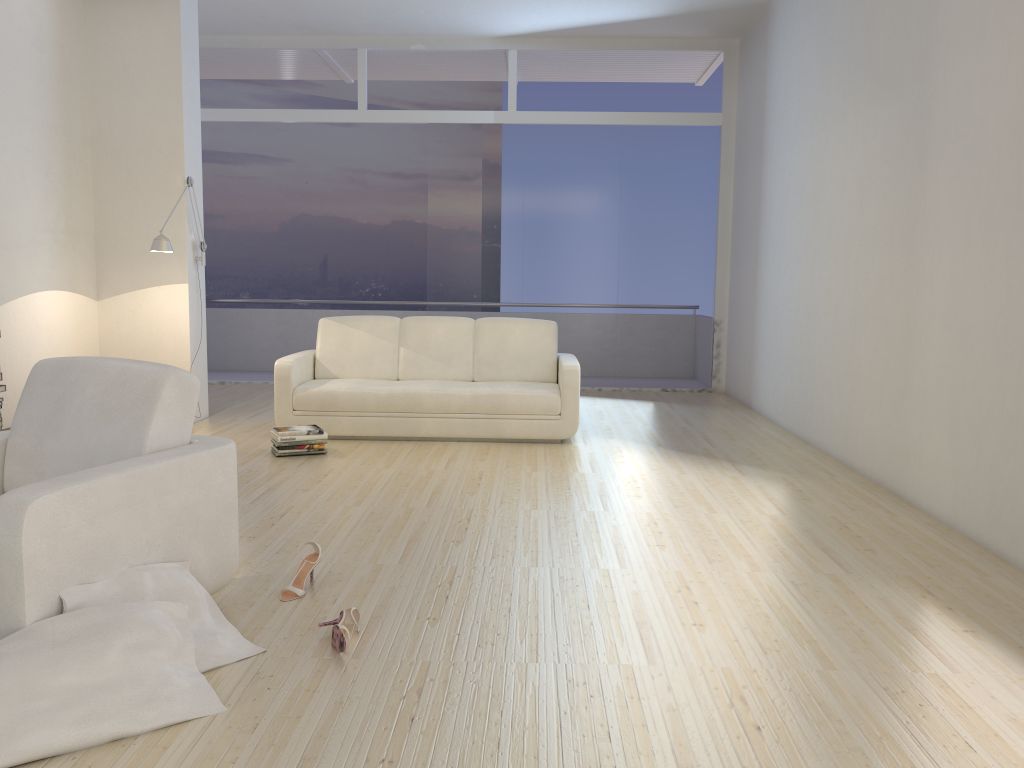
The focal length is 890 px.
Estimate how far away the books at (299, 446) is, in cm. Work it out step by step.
Edges: (275, 448), (325, 446)
Real size ≈ 32.5 cm
Apparent size = √((325 - 275)² + (448 - 446)²) = 50 px
Depth = focal length · real size / apparent size = 890 · 32.5 / 50 = 578.5 cm
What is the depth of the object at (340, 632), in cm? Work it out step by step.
Edges: (320, 626), (354, 606)
Real size ≈ 12.2 cm
Apparent size = √((354 - 320)² + (626 - 606)²) = 39 px
Depth = focal length · real size / apparent size = 890 · 12.2 / 39 = 278.4 cm
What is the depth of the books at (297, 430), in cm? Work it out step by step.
Edges: (272, 432), (323, 430)
Real size ≈ 33.3 cm
Apparent size = √((323 - 272)² + (432 - 430)²) = 51 px
Depth = focal length · real size / apparent size = 890 · 33.3 / 51 = 581.1 cm
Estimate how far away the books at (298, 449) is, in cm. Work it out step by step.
Edges: (271, 450), (325, 448)
Real size ≈ 35.0 cm
Apparent size = √((325 - 271)² + (450 - 448)²) = 54 px
Depth = focal length · real size / apparent size = 890 · 35.0 / 54 = 576.9 cm
